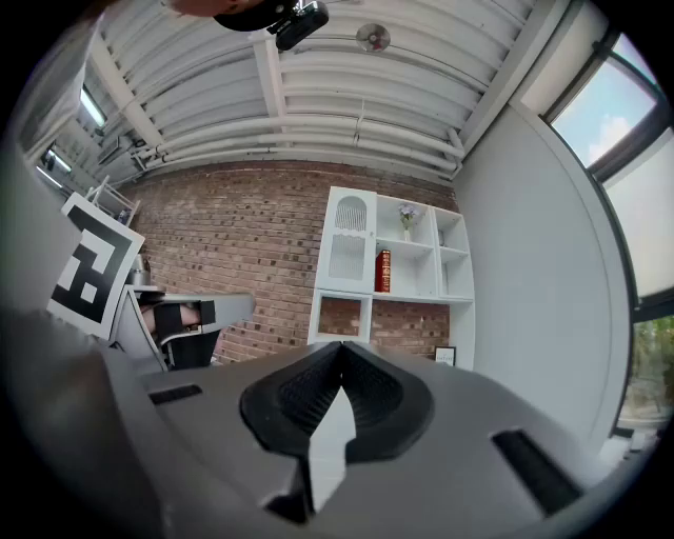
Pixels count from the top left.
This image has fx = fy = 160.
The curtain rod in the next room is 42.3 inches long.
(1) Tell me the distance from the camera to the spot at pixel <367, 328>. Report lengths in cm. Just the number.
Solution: 75.8
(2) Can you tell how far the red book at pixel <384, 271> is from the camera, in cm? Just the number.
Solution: 90.5
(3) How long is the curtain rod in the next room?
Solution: The curtain rod in the next room is 42.3 inches long.
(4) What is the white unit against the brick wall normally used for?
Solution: It is normally used for storing and displaying things.
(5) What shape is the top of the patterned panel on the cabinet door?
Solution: The top of the panel is a rounded arch.
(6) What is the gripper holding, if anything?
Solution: The gripper doesn't appear to be holding any object.
